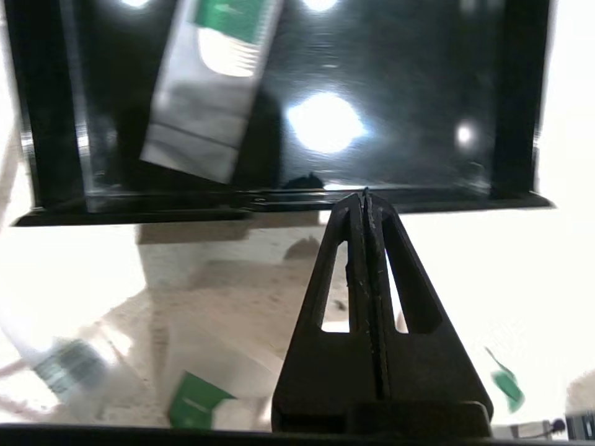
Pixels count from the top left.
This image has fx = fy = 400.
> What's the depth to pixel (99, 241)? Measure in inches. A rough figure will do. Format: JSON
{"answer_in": 8}
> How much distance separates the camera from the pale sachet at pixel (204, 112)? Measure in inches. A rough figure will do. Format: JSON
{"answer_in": 7}
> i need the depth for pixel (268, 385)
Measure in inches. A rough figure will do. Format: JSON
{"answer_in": 8}
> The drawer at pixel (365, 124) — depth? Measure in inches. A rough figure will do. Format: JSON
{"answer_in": 8}
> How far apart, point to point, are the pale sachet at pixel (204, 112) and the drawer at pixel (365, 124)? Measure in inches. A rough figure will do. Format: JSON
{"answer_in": 3}
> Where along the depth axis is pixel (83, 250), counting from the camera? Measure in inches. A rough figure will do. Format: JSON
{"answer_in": 8}
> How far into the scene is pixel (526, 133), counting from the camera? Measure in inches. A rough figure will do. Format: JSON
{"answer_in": 7}
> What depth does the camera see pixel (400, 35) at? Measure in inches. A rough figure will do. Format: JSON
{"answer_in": 7}
